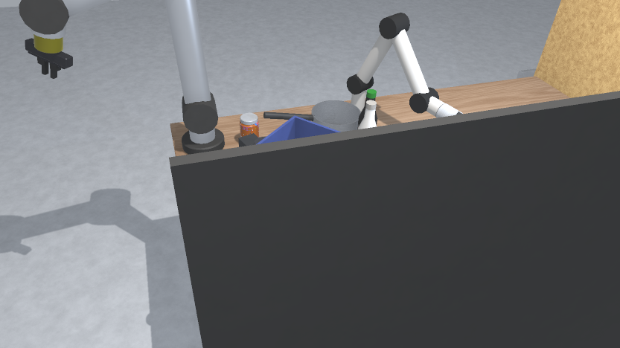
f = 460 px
### what depth is the jar @ [248, 124] at
(in meters)
1.51 m

### Given 0.5 m, is the spot at pixel [566, 253] nearer the camera than that? Answer yes or no.
no

### camera to the spot at pixel [294, 110] distance pls
(in meters)
1.77 m

### how far away is the spot at pixel [249, 119] from the camera in this shot
(in meters)
1.51 m

